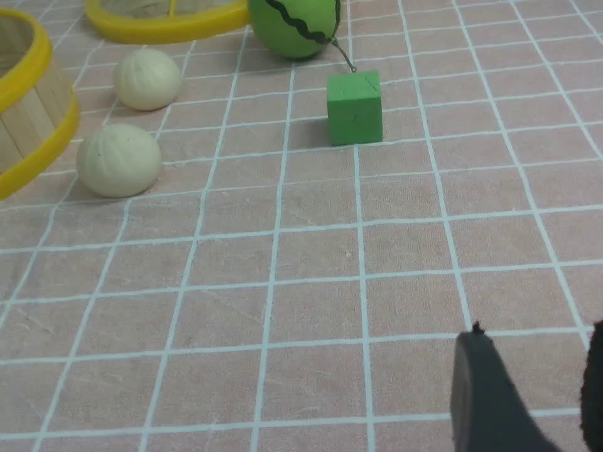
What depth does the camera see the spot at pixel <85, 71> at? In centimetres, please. 52.1
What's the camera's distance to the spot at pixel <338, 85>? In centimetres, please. 37.6
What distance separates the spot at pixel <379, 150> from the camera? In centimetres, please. 37.5
